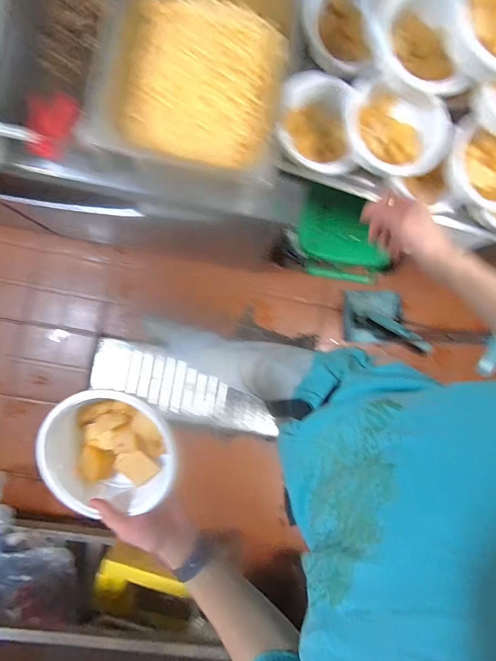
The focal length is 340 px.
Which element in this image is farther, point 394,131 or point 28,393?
point 28,393

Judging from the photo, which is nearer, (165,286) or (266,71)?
(266,71)

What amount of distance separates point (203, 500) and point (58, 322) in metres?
1.01

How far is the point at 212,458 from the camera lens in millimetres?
1533

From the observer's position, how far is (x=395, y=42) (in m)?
0.55

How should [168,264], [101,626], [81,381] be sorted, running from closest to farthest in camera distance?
[101,626], [81,381], [168,264]

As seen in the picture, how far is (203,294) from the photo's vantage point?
166.9cm

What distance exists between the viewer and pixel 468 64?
1.680 feet

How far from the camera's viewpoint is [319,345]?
154.4 cm

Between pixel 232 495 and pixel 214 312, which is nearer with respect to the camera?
pixel 232 495

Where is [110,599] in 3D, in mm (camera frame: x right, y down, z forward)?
(-448, 875, 1107)

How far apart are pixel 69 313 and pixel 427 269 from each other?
1.45 metres

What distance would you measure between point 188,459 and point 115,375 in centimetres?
49.8

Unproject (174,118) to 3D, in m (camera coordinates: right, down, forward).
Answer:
(-0.118, -0.339, 0.544)

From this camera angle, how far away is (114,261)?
1.48 m

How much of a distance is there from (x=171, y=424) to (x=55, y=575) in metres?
0.64

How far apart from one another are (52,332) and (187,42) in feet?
4.01

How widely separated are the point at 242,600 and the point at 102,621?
97.0 centimetres

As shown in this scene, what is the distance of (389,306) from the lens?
147.8cm

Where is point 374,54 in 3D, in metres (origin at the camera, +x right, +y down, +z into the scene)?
(0.207, -0.453, 0.559)

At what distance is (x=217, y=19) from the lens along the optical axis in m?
0.55

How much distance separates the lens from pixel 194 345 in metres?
1.46

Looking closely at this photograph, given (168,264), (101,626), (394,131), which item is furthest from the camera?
(168,264)
